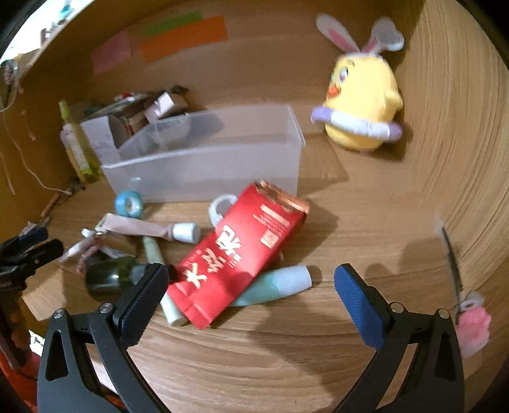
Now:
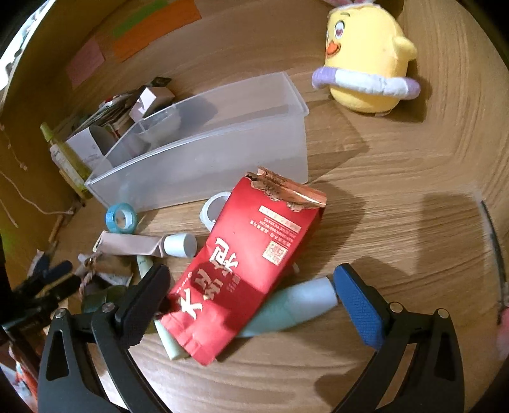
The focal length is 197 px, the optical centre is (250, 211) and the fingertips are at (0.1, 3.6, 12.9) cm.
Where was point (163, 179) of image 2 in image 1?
[171, 179]
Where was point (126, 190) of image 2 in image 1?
[136, 181]
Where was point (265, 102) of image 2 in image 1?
[268, 127]
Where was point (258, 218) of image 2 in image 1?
[259, 213]
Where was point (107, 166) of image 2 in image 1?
[116, 156]
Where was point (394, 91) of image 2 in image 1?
[377, 134]
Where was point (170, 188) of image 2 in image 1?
[177, 187]
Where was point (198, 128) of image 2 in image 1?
[204, 139]
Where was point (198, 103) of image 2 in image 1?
[209, 117]
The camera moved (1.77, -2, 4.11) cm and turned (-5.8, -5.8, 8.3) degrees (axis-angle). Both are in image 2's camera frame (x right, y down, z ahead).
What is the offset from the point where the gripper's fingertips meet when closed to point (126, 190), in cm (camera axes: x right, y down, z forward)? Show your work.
Same point in image 1: (136, 181)
Lens distortion: too large to triangulate
Depth ≈ 19.1 cm
Right of the camera ≈ -14.1 cm
Down from the camera ≈ -2.4 cm
From the fingertips = (right, down, depth) - fingertips = (-14.1, -2.4, 19.1) - (0.1, 3.6, 12.9) = (-14.2, -6.0, 6.2) cm
Between the fingers? no
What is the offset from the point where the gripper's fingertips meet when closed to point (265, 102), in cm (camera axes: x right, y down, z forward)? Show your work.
Same point in image 1: (268, 127)
Lens distortion: large, but it has little effect on this depth
Without the rotation = (268, 127) rotated by (5.8, 5.8, -8.3) degrees = (275, 98)
Shift in x = 275 - 265 = 10 px
Pixels from centre = 275 - 250 = 25 px
Depth = (focal length · move right - pixels from centre · move ahead) / shift = (197 · 1.77 - 25 · 4.11) / 10 = (348.69 - 102.75) / 10 = 245.94 / 10 = 24.6 cm
Right of the camera ≈ 2.0 cm
Down from the camera ≈ -15.3 cm
From the fingertips = (right, down, depth) - fingertips = (2.0, -15.3, 24.6) - (0.1, 3.6, 12.9) = (1.9, -18.9, 11.7) cm
Between the fingers? no
